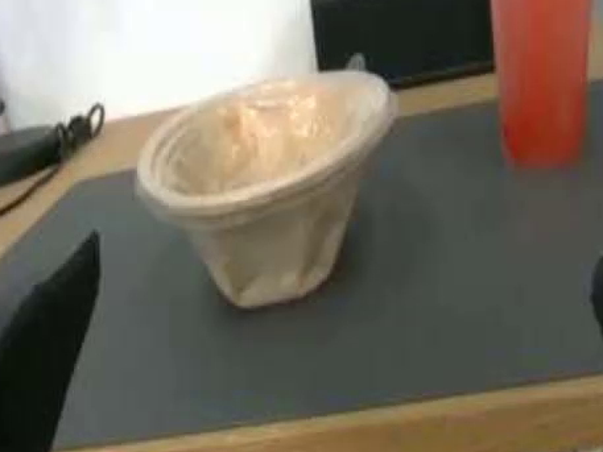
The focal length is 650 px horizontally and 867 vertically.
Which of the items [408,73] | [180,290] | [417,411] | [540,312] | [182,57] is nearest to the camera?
[417,411]

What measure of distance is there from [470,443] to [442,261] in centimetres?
11.1

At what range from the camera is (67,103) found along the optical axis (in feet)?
3.080

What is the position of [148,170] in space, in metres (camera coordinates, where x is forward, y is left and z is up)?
(0.361, 0.086, 0.023)

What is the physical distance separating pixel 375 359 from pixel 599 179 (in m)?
0.205

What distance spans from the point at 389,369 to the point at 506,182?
7.51 inches

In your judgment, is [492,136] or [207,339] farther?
[492,136]

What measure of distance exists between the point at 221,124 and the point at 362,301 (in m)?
0.164

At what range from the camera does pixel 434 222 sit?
41.4 centimetres

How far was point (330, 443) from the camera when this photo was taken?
0.277 meters

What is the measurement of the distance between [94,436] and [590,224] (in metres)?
0.285

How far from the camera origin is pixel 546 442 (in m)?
0.268

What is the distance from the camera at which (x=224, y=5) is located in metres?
0.890

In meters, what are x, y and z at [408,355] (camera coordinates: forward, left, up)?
(0.303, -0.051, -0.046)

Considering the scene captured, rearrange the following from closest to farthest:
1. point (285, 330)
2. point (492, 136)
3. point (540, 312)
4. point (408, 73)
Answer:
1. point (540, 312)
2. point (285, 330)
3. point (492, 136)
4. point (408, 73)

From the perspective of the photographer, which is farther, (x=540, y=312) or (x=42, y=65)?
(x=42, y=65)

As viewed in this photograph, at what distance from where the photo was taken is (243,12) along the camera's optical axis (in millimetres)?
890

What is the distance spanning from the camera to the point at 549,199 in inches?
16.10

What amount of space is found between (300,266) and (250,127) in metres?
0.145

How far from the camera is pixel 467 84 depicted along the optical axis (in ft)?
2.267

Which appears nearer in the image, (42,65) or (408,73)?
(408,73)

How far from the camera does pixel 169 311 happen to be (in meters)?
0.388

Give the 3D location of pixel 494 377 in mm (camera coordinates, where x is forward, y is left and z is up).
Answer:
(277, -84, -49)
